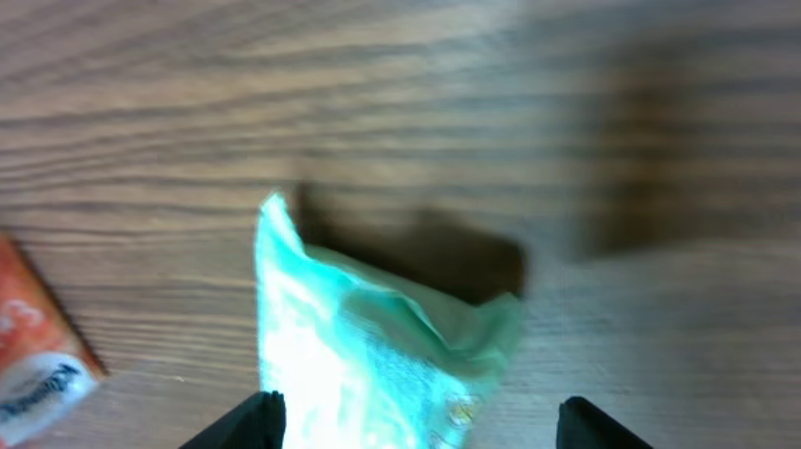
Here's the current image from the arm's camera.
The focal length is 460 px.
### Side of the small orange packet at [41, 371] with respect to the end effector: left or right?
left

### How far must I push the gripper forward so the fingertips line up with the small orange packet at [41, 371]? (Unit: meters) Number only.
0.073

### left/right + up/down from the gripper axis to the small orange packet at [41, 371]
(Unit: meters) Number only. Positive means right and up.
(-0.155, -0.049)

